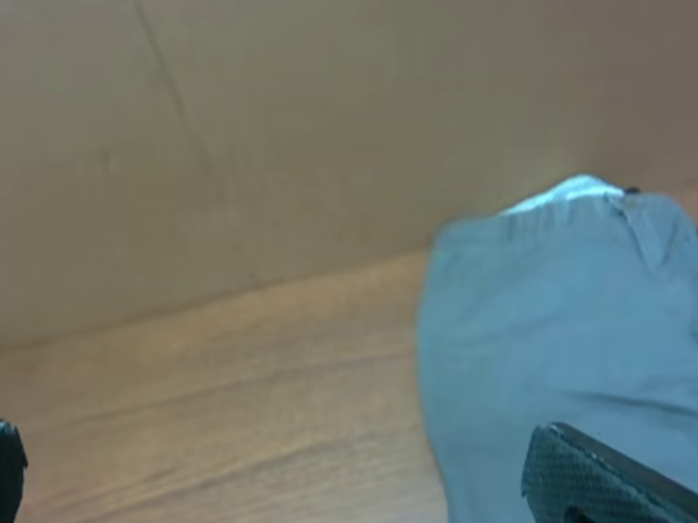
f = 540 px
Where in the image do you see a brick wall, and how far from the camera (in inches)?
I can't see the brick wall here.
